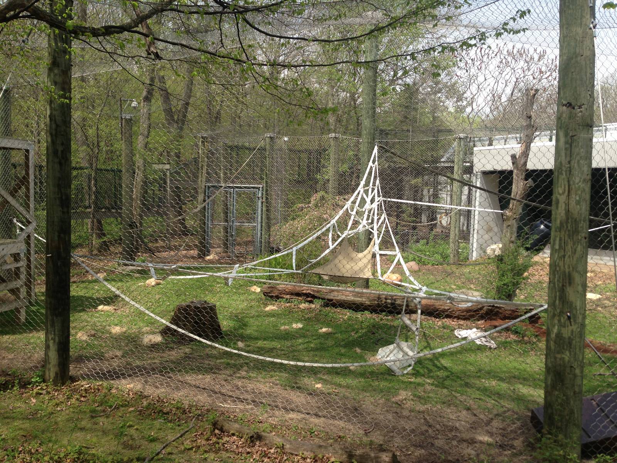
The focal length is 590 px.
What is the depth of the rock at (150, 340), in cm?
766.6
